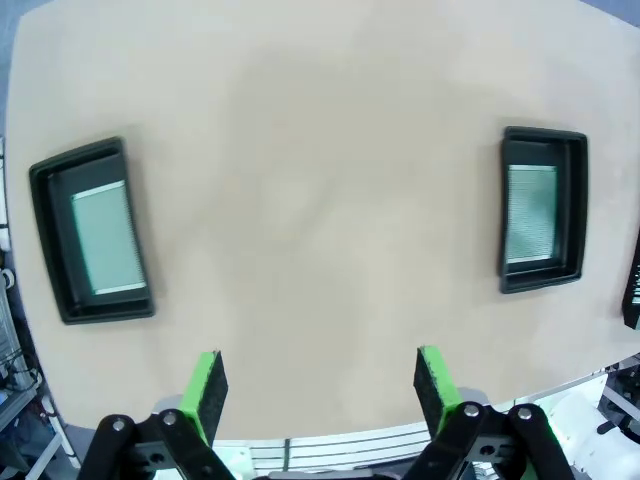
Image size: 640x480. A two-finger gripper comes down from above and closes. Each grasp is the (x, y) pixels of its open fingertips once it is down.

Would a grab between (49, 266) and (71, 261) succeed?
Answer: Yes

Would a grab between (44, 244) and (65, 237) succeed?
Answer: Yes

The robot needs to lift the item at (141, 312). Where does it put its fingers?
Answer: [[125, 233], [158, 227]]

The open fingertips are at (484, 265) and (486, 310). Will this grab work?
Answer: No

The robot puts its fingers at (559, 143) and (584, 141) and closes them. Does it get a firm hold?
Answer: No

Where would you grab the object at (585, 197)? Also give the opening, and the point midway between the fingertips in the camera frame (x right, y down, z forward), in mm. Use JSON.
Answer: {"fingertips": [[544, 295], [547, 253]], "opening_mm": 59, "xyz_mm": [294, 38, 404]}

